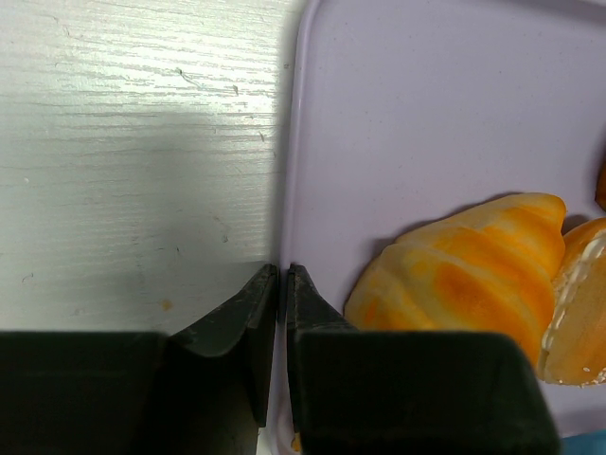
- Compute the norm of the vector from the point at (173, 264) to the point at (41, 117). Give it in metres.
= 0.063
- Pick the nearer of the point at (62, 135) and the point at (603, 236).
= point at (62, 135)
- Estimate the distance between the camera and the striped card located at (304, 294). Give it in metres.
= no striped card in view
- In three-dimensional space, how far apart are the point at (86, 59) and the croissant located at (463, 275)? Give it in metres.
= 0.139
